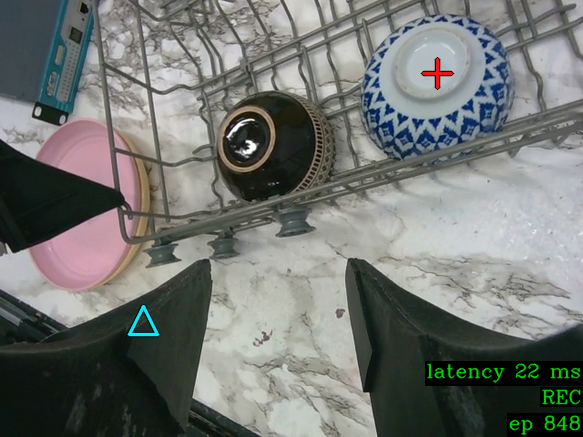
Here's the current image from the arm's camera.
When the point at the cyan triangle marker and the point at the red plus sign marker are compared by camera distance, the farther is the point at the red plus sign marker.
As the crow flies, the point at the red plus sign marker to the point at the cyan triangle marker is 0.235 meters.
